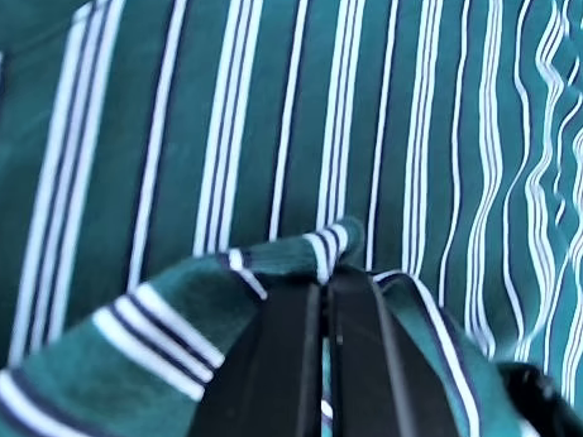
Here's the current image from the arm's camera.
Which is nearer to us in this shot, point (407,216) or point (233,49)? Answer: point (233,49)
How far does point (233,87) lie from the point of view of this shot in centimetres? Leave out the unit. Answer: 12.7
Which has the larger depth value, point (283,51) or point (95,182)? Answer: point (283,51)
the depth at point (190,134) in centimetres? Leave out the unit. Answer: 11.9
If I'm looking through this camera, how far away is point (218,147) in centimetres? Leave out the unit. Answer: 12.2
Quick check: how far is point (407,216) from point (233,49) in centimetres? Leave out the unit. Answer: 8.7
